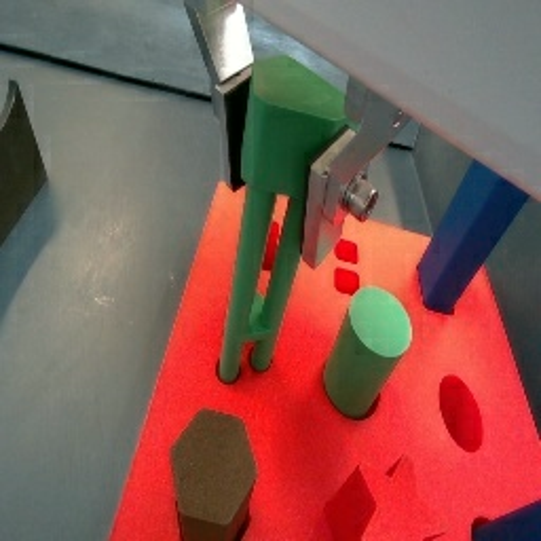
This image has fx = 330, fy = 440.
Input: Could you estimate how far the point at column 491, row 286 is from the camera?
Output: 28.0cm
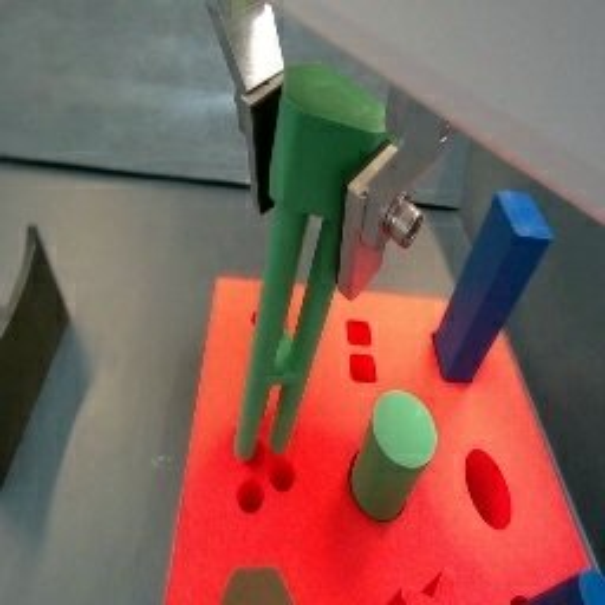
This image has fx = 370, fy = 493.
Input: Could you estimate how far the point at column 246, row 235 is from the camera?
Output: 40.4cm
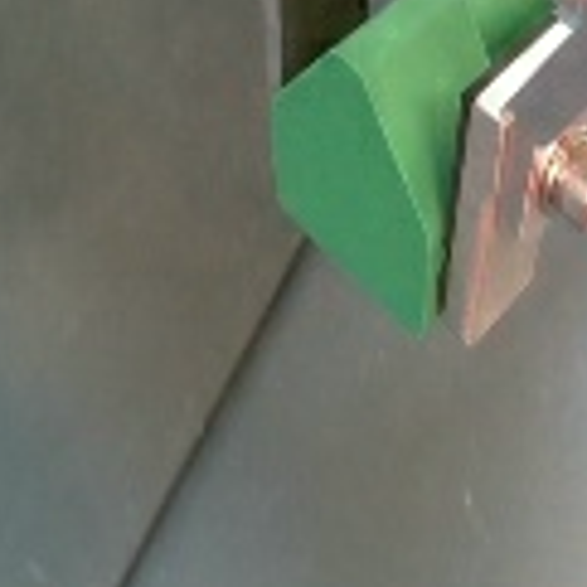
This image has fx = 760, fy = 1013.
Input: Could you estimate how far the point at column 565, row 230 is from the camera?
Output: 30.0cm
